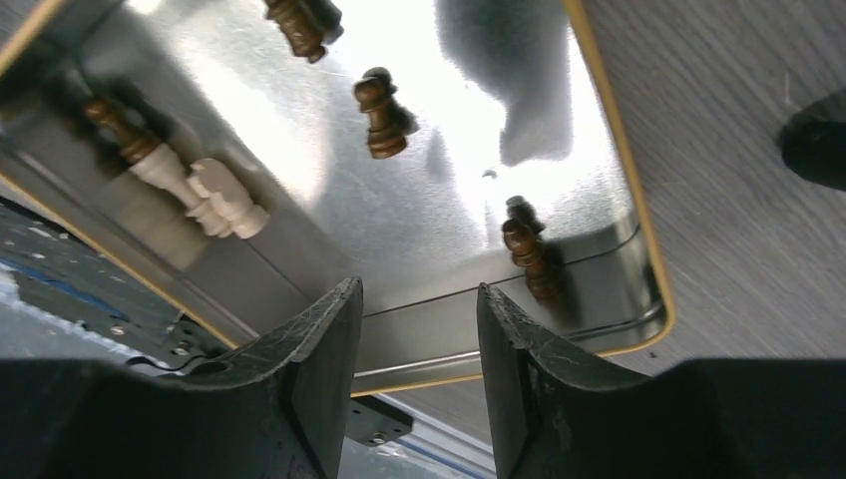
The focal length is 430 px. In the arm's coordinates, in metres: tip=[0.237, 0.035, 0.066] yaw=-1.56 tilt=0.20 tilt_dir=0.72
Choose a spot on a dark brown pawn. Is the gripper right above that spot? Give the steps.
Dark brown pawn: at (139, 142)
Going straight down, the gripper lands at: (435, 194)
Error right in the picture ≈ -0.121 m
Error up in the picture ≈ 0.026 m
Picture right, in the arm's axes = (cos(yaw), sin(yaw)) = (cos(-1.56), sin(-1.56)) = (0.011, -1.000)
Picture up, in the arm's axes = (-sin(yaw), cos(yaw)) = (1.000, 0.011)
Move = error right * picture right + error up * picture up = -0.121 * (0.011, -1.000) + 0.026 * (1.000, 0.011) = (0.025, 0.121) m
New position = tip + move = (0.237, 0.035) + (0.025, 0.121) = (0.262, 0.156) m
Length of the move = sqrt(0.025^2 + 0.121^2) = 0.124 m
Lined up (within 0.02 m)? 0.124 >= 0.02, so no
